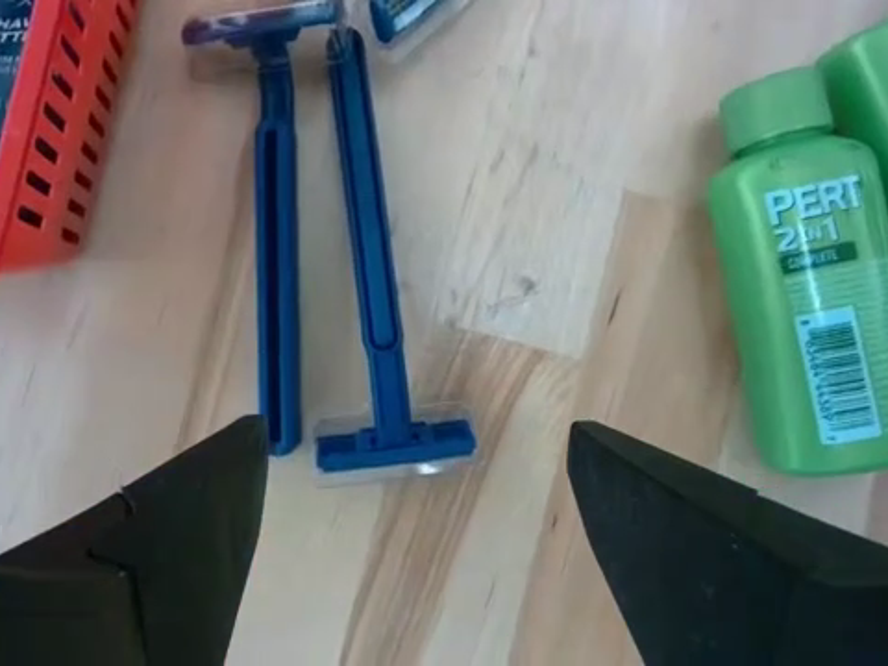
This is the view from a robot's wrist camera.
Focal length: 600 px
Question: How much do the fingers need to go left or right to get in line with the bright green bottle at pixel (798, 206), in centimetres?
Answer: It's 9.1 cm to the right.

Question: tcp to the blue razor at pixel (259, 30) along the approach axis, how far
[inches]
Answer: Estimated 2.7 in.

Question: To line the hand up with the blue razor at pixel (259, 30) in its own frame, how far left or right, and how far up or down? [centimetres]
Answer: To line the gripper up with the blue razor at pixel (259, 30) in its own frame, it should move 3.7 cm to the left and 7.7 cm up.

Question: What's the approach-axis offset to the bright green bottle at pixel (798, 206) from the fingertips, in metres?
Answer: The bright green bottle at pixel (798, 206) is 0.045 m ahead.

